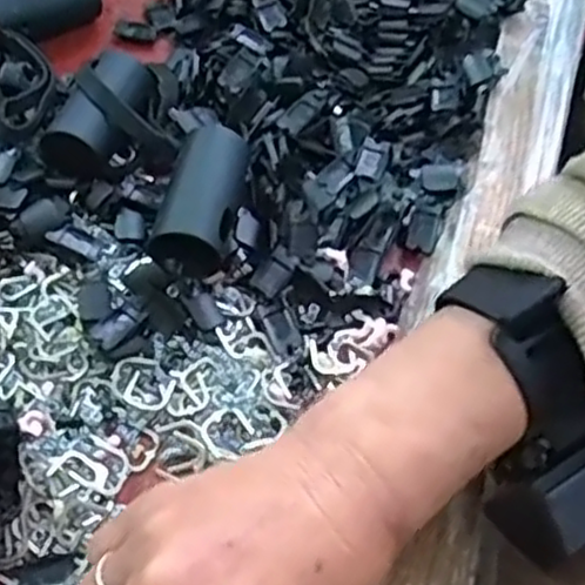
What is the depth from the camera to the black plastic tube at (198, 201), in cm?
34.5
